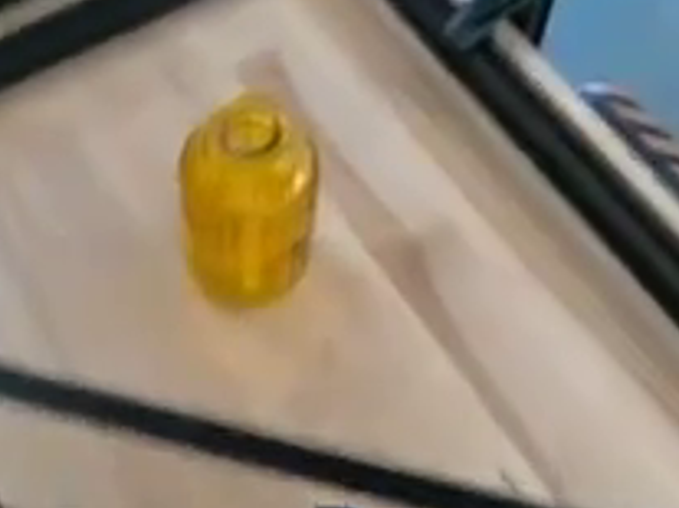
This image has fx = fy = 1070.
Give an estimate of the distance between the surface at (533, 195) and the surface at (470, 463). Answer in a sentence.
Measured point to point, the surface at (533, 195) and the surface at (470, 463) are 14.7 cm apart.
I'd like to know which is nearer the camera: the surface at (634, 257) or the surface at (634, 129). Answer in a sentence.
When the surface at (634, 257) and the surface at (634, 129) are compared by distance to the camera, the closer is the surface at (634, 257).
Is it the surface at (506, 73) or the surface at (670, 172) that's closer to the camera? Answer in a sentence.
In the depth comparison of the surface at (506, 73) and the surface at (670, 172), the closer one is the surface at (506, 73).
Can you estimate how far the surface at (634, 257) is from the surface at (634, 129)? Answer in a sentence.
Measured in 3D, the distance from the surface at (634, 129) to the surface at (634, 257) is 122.0 cm.
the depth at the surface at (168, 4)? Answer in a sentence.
Along the camera's viewing axis, the surface at (168, 4) is 60.9 cm out.
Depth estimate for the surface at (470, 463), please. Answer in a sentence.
The distance from the camera to the surface at (470, 463) is 47.8 cm.
